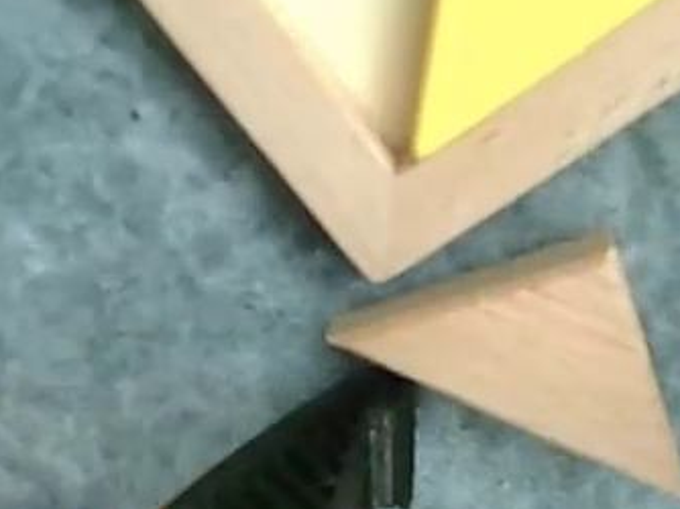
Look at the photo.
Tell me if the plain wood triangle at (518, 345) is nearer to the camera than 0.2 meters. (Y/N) Y
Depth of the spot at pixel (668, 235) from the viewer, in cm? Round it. 11 centimeters
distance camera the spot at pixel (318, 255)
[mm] 111 millimeters
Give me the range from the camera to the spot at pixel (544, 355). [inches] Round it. 4 inches
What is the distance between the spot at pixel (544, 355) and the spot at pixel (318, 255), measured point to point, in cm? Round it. 3 centimeters
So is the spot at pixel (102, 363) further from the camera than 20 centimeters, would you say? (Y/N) N
